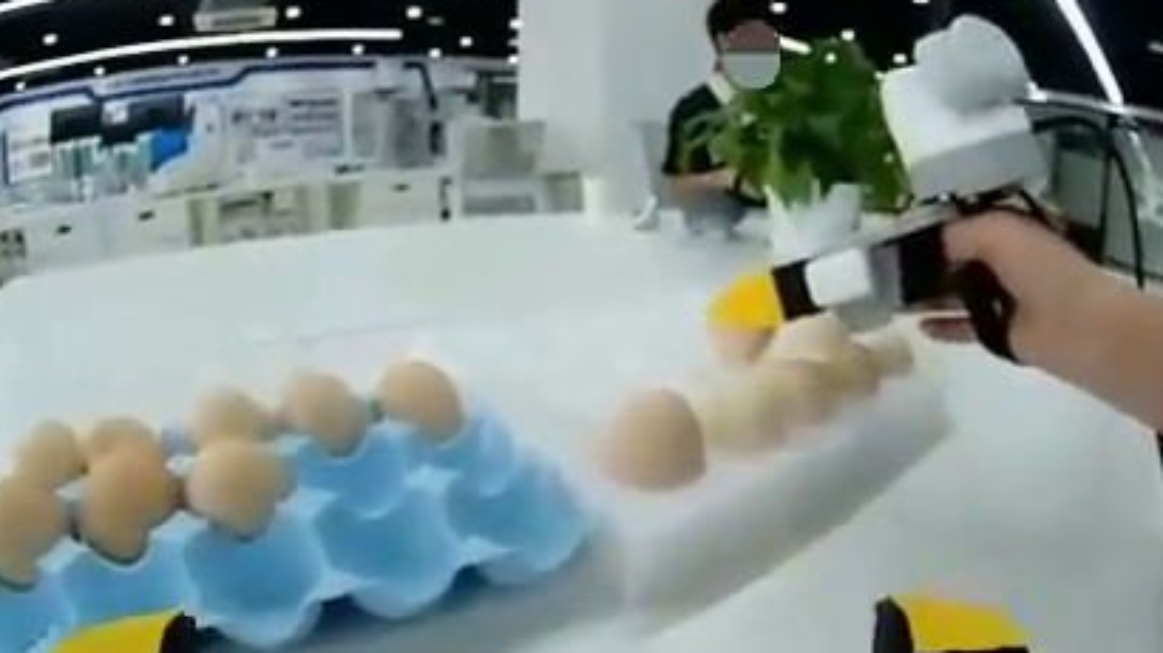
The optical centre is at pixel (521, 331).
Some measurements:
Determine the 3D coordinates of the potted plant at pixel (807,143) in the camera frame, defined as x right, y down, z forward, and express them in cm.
38.0, -25.6, 71.7

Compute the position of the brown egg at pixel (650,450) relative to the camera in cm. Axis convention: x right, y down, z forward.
5.0, 4.5, 23.1

